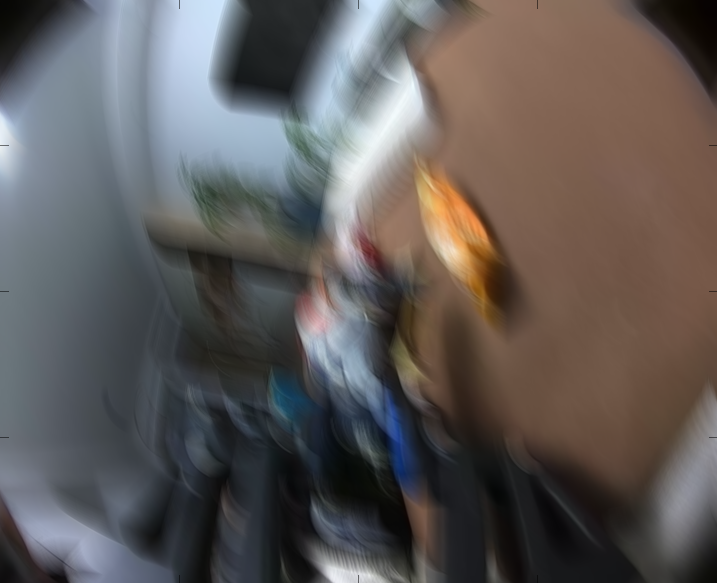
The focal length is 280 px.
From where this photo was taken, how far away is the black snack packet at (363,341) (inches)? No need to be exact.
4 inches
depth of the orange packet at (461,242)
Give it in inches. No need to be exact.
6 inches
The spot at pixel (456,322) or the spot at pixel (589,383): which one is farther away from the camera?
the spot at pixel (456,322)
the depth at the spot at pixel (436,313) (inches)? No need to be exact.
8 inches
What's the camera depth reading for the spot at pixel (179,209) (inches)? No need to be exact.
111 inches
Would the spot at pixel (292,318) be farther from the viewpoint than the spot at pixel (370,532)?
yep
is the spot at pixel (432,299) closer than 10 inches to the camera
yep
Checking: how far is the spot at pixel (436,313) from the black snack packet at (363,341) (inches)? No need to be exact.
4 inches
